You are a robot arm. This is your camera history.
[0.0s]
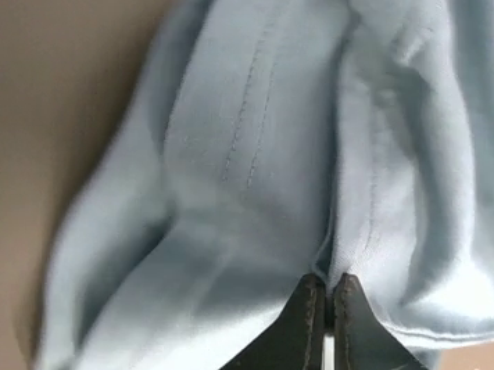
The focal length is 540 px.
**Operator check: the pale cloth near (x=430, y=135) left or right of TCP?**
Hmm, right.

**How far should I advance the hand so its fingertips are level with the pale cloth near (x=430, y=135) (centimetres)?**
Close to 5.7 centimeters.

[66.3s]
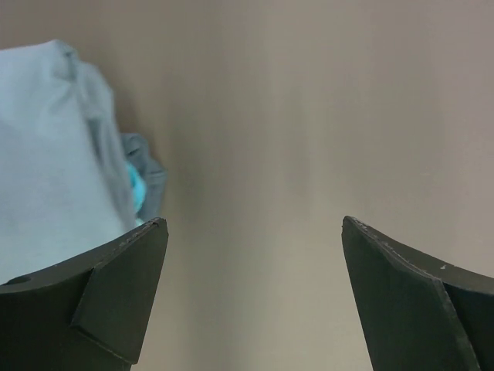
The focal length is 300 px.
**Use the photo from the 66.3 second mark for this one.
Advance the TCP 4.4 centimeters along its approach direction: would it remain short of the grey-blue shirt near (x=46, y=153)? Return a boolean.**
True

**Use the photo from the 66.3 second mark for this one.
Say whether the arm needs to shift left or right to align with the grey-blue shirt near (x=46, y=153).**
Left, I think.

